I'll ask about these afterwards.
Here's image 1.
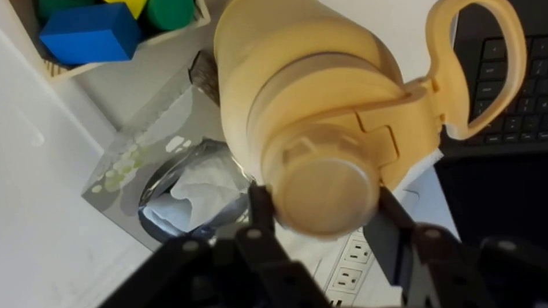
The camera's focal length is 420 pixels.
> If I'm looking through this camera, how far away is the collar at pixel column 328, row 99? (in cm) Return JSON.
{"answer_cm": 16.4}
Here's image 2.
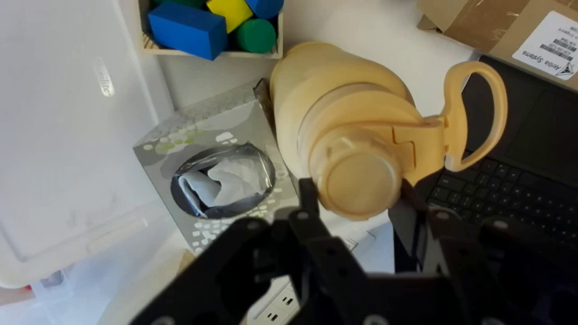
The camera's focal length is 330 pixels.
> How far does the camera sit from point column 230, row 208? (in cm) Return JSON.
{"answer_cm": 28.8}
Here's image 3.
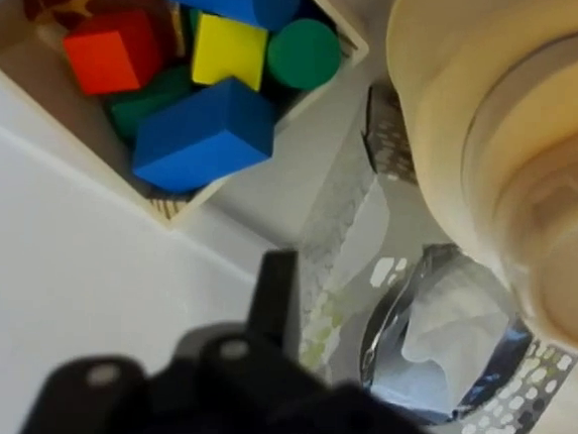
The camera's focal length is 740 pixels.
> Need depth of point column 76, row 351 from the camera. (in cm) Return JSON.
{"answer_cm": 38.8}
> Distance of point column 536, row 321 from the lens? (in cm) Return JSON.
{"answer_cm": 15.2}
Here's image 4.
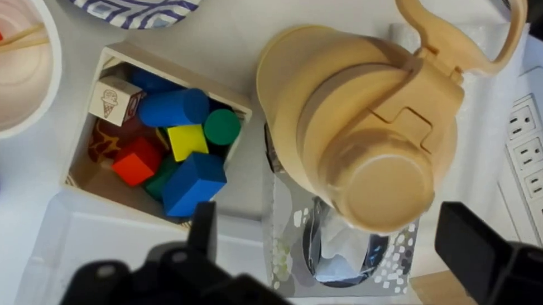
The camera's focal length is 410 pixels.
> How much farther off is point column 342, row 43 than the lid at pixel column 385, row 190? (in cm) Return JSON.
{"answer_cm": 4.5}
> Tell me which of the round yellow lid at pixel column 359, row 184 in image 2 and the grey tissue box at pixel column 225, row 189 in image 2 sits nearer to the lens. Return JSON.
{"answer": "round yellow lid"}
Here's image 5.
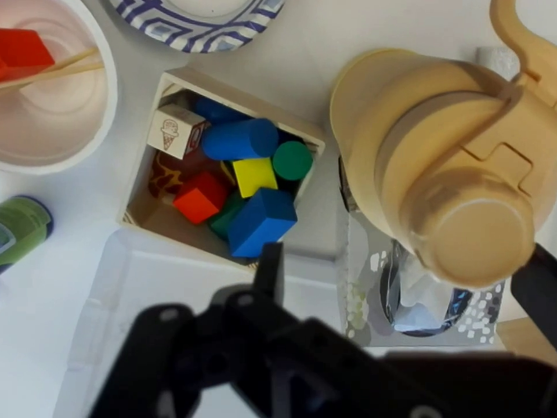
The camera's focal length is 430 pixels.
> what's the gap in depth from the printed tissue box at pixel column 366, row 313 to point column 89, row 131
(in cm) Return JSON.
{"answer_cm": 6.3}
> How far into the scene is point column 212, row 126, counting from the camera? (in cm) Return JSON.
{"answer_cm": 34.3}
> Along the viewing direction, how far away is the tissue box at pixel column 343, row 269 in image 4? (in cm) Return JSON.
{"answer_cm": 28.7}
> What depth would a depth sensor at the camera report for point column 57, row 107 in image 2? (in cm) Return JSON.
{"answer_cm": 30.9}
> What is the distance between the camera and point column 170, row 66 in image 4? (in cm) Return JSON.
{"answer_cm": 36.1}
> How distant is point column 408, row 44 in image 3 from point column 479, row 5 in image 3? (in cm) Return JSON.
{"answer_cm": 7.0}
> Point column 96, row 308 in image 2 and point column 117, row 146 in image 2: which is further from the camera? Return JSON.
{"answer": "point column 96, row 308 in image 2"}
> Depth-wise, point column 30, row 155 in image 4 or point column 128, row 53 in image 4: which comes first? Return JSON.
{"answer": "point column 128, row 53 in image 4"}
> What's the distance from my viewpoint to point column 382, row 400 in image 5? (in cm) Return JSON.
{"answer_cm": 7.1}
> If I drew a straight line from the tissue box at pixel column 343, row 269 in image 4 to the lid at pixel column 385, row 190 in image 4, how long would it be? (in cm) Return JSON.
{"answer_cm": 13.9}
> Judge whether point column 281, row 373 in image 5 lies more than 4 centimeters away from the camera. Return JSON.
{"answer": true}
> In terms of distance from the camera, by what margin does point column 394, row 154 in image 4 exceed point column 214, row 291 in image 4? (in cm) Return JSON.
{"answer_cm": 6.9}
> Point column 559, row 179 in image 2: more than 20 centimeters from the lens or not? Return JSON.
{"answer": true}
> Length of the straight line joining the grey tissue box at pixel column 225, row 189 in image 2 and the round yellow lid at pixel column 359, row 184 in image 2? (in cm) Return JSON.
{"answer_cm": 13.4}
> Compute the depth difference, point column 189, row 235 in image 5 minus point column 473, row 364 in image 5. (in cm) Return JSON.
{"answer_cm": 28.4}
